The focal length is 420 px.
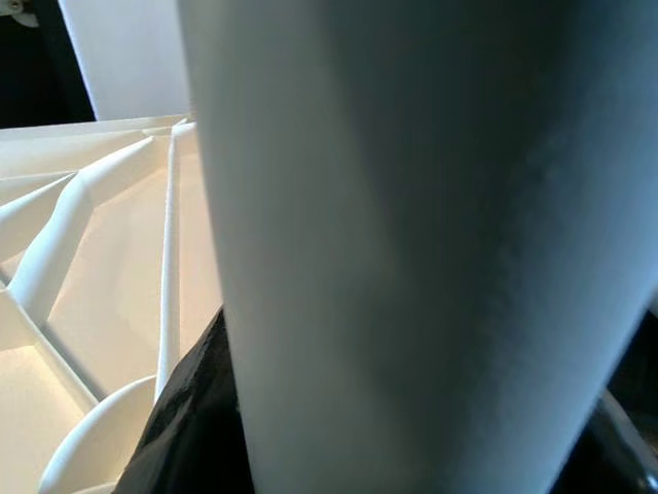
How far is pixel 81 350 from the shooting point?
172 mm

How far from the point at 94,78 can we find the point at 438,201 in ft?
2.053

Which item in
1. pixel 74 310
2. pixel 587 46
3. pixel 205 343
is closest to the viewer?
pixel 587 46

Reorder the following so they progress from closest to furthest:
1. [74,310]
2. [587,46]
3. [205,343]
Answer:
[587,46] → [205,343] → [74,310]

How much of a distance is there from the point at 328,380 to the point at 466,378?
1.8 centimetres

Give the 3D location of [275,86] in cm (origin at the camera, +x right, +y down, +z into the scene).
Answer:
(-0.6, -1.6, 4.2)

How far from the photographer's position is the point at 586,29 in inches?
1.46

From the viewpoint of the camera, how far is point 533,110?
0.130 feet

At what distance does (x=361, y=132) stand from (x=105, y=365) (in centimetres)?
16.3

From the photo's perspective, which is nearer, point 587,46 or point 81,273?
point 587,46

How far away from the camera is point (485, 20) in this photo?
37 mm

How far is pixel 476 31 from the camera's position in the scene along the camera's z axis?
0.038 metres

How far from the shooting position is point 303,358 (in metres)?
0.056

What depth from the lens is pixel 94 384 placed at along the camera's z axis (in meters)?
0.154

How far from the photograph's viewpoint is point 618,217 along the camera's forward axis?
0.046 meters

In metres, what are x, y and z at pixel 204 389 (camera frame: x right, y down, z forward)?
(-0.020, 0.023, 0.064)

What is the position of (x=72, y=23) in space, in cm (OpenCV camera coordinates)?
(-32.1, -27.2, 51.2)

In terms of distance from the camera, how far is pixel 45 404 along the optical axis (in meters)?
0.147

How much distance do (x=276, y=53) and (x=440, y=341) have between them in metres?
0.037

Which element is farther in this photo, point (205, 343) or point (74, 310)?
point (74, 310)

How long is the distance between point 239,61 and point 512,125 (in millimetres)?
35

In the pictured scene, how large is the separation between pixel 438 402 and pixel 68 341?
18.0 centimetres
